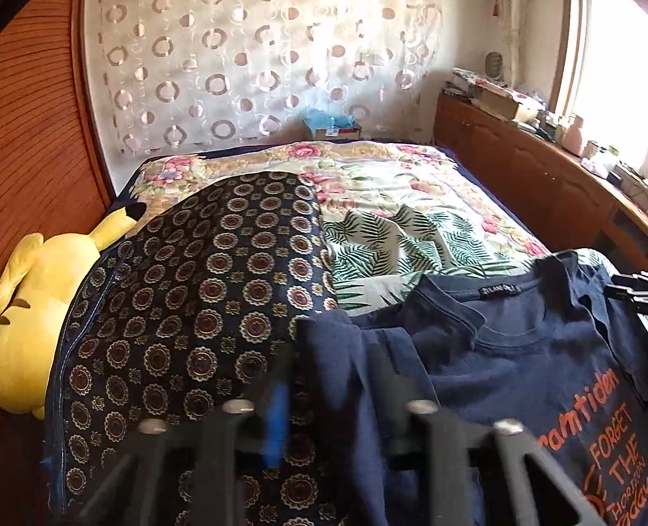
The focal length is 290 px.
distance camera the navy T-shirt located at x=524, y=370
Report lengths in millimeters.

188 millimetres

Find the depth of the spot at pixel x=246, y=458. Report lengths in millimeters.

60 millimetres

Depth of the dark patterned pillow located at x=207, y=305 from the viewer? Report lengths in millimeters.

131 millimetres

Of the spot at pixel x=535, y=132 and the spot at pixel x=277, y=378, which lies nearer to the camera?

the spot at pixel x=277, y=378

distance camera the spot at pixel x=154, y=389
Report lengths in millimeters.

106 millimetres

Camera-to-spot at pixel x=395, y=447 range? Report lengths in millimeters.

61 millimetres

